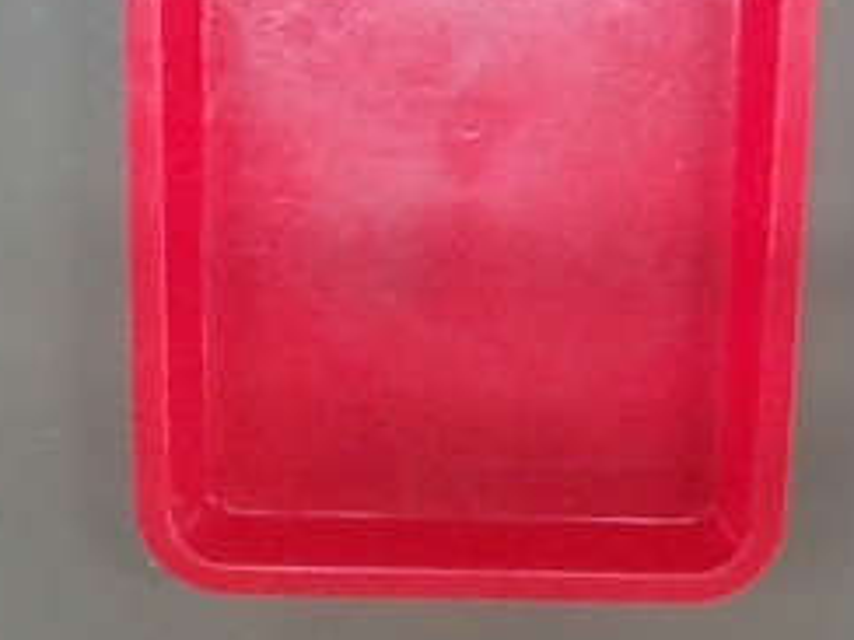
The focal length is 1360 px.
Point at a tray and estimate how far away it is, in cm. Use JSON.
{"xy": [474, 12], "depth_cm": 54.9}
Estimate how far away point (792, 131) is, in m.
0.536
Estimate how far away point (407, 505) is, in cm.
58.2
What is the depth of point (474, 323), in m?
0.569
